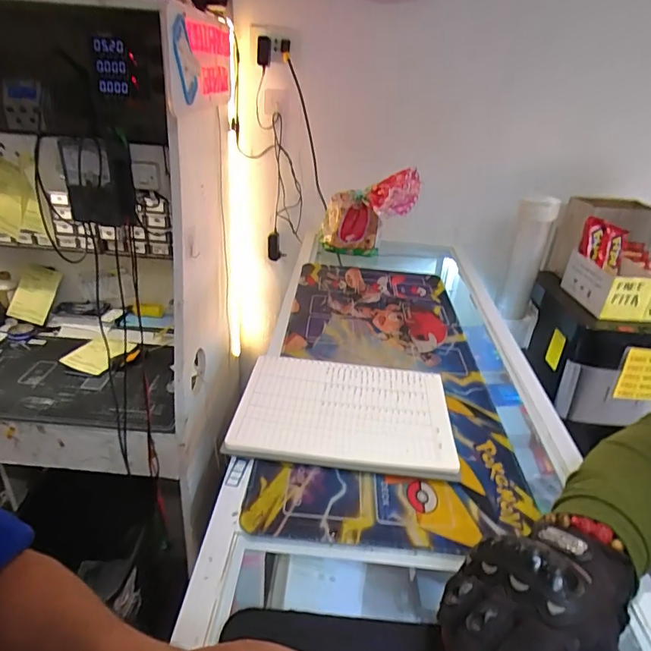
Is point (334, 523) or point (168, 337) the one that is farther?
point (168, 337)

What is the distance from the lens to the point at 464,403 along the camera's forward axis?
0.638 metres

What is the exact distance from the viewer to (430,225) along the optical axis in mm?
1111

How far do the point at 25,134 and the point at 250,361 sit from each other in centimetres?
73.3

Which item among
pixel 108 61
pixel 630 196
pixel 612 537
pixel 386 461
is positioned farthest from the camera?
pixel 630 196

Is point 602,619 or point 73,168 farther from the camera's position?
point 73,168

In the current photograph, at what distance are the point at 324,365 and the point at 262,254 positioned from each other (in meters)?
0.574

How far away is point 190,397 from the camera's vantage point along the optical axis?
3.127 ft

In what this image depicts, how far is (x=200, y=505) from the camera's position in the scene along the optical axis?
1.104m

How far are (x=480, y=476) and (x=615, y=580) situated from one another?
0.614 feet

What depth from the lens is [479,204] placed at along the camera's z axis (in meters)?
1.068

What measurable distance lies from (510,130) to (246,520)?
0.793 meters

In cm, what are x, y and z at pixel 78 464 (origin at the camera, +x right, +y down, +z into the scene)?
(-49.8, 28.1, 96.0)

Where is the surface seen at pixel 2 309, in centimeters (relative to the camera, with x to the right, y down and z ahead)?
(-79.5, -4.0, 117.2)

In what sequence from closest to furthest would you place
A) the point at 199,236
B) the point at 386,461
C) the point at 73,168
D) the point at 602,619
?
the point at 602,619 < the point at 386,461 < the point at 73,168 < the point at 199,236

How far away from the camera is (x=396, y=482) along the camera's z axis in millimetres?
504

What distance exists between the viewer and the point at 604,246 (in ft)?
3.387

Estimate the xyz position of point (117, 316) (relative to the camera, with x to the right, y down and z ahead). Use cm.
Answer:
(-52.6, -2.2, 120.2)

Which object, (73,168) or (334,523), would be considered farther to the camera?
(73,168)

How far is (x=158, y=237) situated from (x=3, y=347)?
1.473ft

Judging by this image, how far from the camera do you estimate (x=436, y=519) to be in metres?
0.468

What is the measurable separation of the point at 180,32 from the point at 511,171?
2.291 ft

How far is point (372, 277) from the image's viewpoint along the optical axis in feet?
3.182
